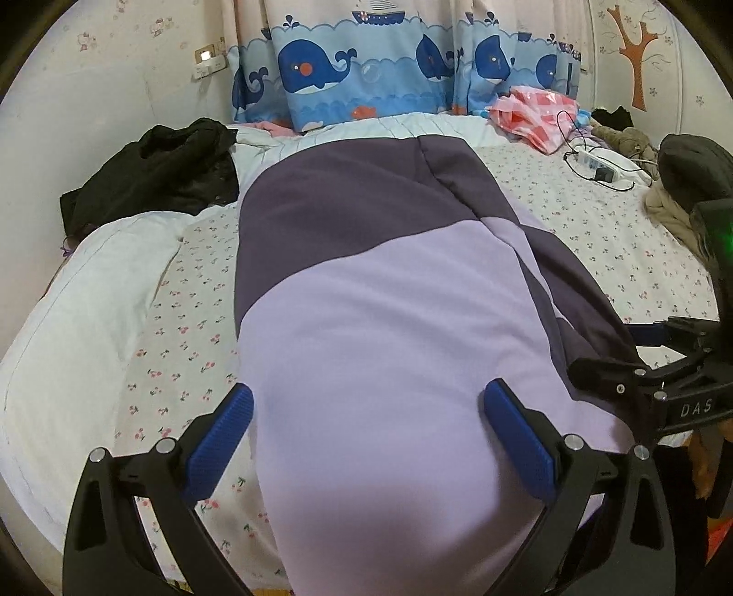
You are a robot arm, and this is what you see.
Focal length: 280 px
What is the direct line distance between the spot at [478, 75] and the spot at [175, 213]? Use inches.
44

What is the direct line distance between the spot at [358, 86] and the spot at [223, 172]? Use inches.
24

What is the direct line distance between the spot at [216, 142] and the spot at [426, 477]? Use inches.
33

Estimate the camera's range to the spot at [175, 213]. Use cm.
54

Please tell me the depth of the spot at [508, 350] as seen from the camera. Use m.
0.12

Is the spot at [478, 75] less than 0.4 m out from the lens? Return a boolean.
false

